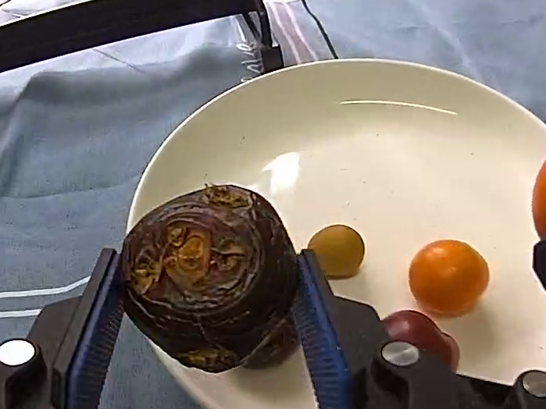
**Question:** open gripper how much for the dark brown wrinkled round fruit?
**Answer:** Looks like 4.2 cm.

